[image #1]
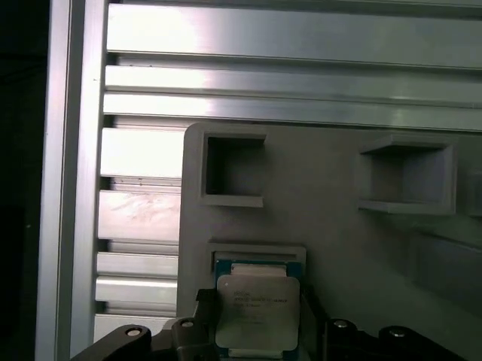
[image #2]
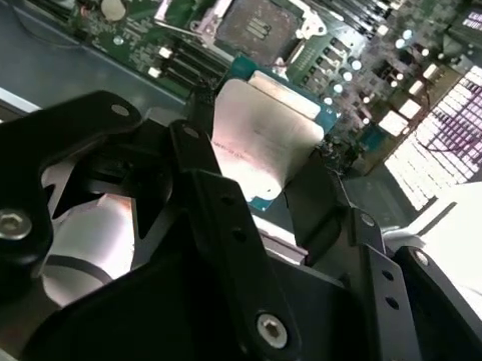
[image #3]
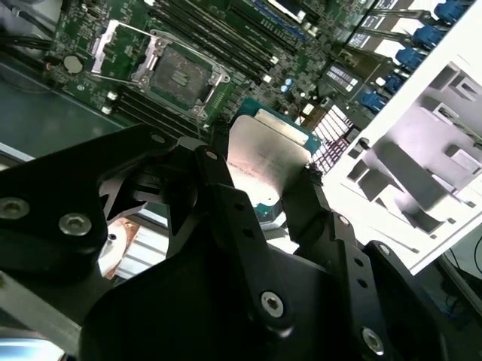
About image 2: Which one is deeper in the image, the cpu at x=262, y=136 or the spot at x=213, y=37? the spot at x=213, y=37
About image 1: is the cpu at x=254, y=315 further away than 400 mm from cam nope
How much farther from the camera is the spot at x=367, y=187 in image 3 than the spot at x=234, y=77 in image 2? 308 mm
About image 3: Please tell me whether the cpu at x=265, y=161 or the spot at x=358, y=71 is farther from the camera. the spot at x=358, y=71
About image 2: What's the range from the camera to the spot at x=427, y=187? 306 mm
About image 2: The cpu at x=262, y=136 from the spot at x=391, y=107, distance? 262 mm
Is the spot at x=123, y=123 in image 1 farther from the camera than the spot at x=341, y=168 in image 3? nope
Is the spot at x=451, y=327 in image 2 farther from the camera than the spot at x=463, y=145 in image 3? nope
